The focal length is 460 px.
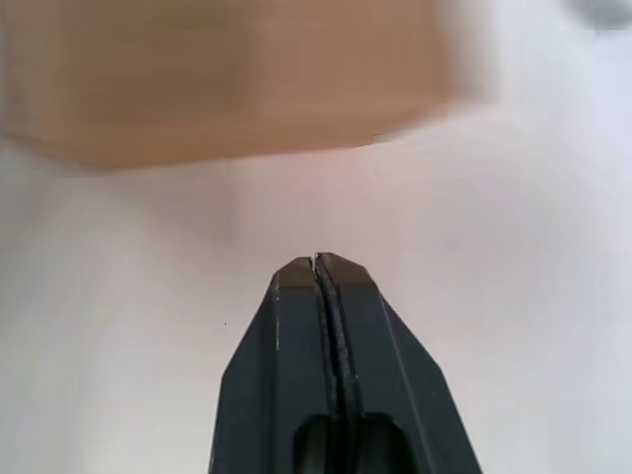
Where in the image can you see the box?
[220,60]

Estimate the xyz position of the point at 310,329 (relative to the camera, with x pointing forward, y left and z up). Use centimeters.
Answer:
(6.7, 0.1, -1.4)

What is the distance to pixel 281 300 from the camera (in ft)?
0.235

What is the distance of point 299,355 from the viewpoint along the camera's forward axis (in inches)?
2.47

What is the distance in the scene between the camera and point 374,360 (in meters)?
0.062

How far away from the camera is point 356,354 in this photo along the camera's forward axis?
2.47 inches

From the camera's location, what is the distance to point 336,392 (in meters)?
0.061

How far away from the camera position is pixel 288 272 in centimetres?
8.2

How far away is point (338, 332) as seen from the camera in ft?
0.218

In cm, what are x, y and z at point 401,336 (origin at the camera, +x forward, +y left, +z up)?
(6.8, -1.3, -1.5)

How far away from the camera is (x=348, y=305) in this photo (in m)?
0.070
